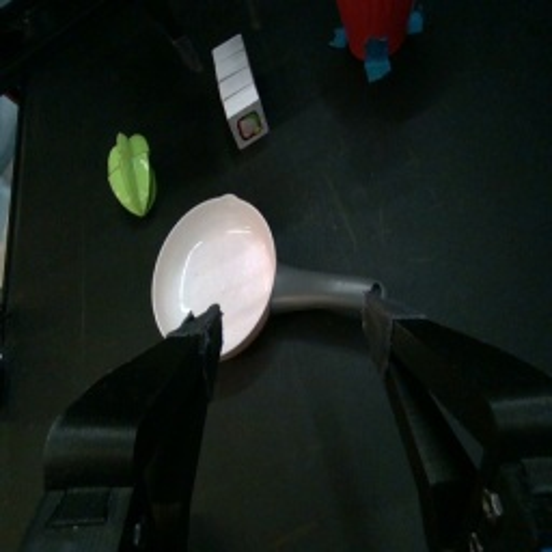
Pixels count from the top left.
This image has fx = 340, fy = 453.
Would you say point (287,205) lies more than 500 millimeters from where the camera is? no
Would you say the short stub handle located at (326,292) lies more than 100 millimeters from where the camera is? yes
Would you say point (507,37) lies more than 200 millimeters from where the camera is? yes
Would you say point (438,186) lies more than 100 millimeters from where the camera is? yes
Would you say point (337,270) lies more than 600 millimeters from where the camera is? no
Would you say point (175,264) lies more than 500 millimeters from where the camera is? no
